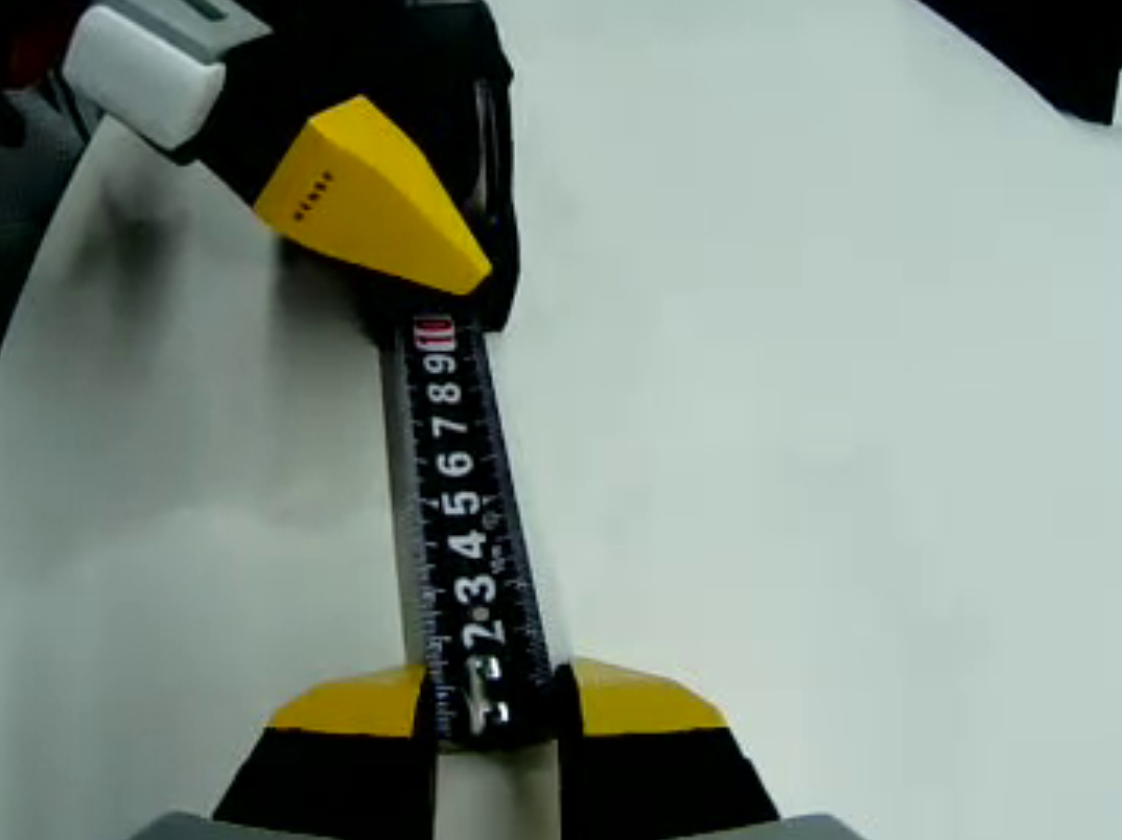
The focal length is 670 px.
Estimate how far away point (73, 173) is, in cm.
26.2
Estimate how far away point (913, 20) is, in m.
0.354
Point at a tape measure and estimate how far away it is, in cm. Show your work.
Pixel: (462, 540)
Edges: (402, 543), (519, 520)
Size in pixels = sqrt((519 - 402)^2 + (543 - 520)^2) = 119 px
True size ≈ 2.5 cm
Distance = focal length * true size / size in pixels = 670 * 2.5 / 119 = 14.1 cm
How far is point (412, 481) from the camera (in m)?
0.142
